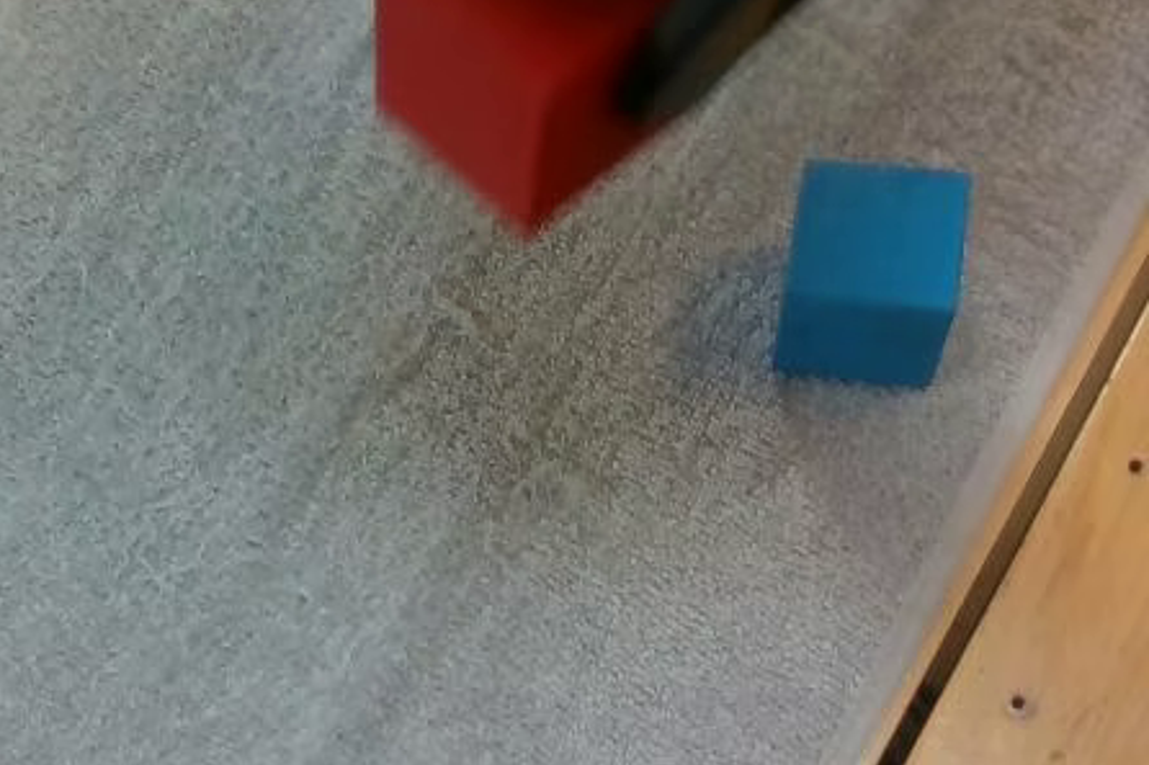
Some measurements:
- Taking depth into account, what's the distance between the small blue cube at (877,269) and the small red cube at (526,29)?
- Around 17.4 centimeters, point to point.
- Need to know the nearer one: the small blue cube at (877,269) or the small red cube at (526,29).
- The small red cube is closer.
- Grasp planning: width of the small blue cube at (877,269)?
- It's about 4.1 centimeters across.
